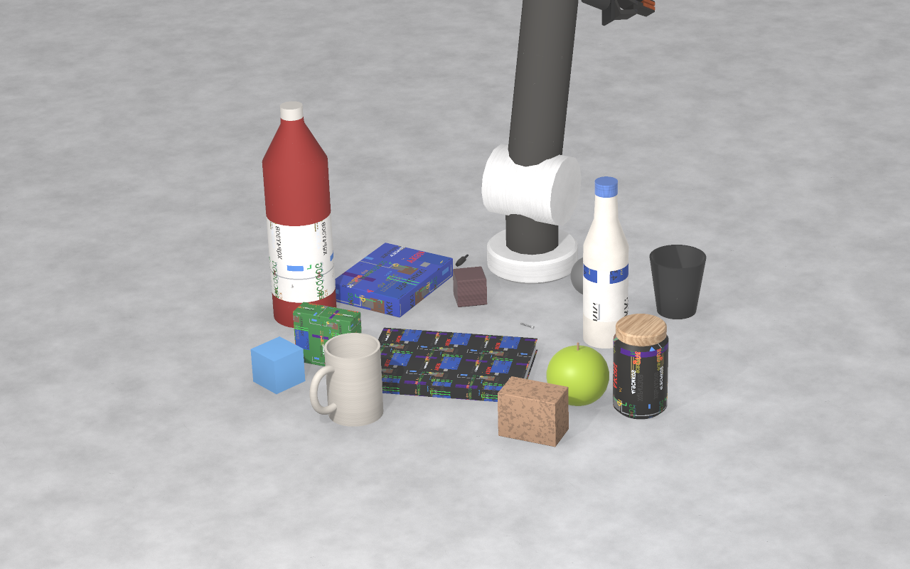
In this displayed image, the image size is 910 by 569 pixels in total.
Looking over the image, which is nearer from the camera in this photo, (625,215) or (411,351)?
(411,351)

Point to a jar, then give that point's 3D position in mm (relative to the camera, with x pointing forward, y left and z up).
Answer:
[640,366], at (2511, -230, -101)

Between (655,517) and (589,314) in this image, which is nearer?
(655,517)

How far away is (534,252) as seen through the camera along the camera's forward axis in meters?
2.90

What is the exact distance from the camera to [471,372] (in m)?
2.63

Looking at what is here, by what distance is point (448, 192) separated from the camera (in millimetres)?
3192

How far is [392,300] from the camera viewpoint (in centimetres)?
280.9

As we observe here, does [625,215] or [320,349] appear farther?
[625,215]

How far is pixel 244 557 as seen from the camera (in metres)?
2.30

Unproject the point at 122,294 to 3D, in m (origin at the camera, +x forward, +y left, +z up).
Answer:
(2.904, 0.475, -0.014)

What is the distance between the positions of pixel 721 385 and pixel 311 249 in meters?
0.58

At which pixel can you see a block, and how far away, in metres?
[470, 286], 2.826 metres

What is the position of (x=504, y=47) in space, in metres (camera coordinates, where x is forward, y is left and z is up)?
(3.775, -0.092, 0.440)

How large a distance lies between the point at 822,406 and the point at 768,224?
544 mm

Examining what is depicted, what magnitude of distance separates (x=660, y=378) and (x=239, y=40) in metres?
1.58

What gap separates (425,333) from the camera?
2732mm

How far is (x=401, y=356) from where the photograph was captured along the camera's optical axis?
8.783 ft

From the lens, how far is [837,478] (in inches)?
95.13

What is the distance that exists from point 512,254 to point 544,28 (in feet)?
1.08
